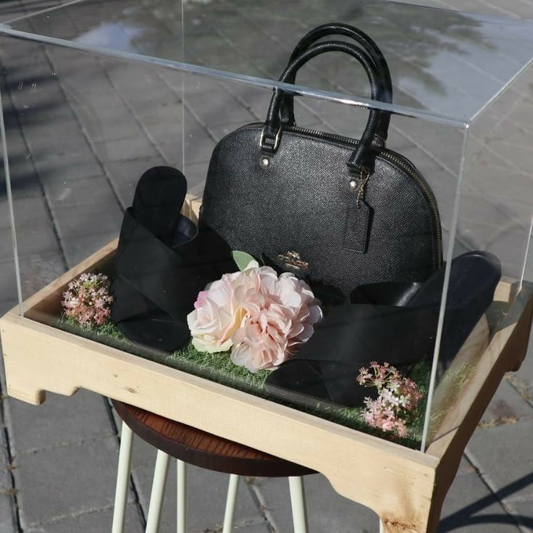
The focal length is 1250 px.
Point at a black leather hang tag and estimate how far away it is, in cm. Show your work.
Pixel: (358, 226)
Edge pixels: (355, 251), (361, 200)
Size in pixels = √((361 - 355)² + (251 - 200)²) = 51 px
Actual size ≈ 6.0 cm
Distance from the camera = focal length × actual size / size in pixels = 1250 × 6.0 / 51 = 147.1 cm
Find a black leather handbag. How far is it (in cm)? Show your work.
Pixel: (325, 189)
Edge pixels: (258, 124), (416, 280)
Size in pixels = √((416 - 258)² + (280 - 124)²) = 222 px
Actual size ≈ 26.0 cm
Distance from the camera = focal length × actual size / size in pixels = 1250 × 26.0 / 222 = 146.4 cm
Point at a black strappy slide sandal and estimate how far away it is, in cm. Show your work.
Pixel: (387, 332)
Edge pixels: (271, 393), (500, 271)
Size in pixels = √((500 - 271)² + (393 - 271)²) = 259 px
Actual size ≈ 28.3 cm
Distance from the camera = focal length × actual size / size in pixels = 1250 × 28.3 / 259 = 136.6 cm
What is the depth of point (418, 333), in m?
1.348
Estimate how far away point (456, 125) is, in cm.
119.9
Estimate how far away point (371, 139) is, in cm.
139.2
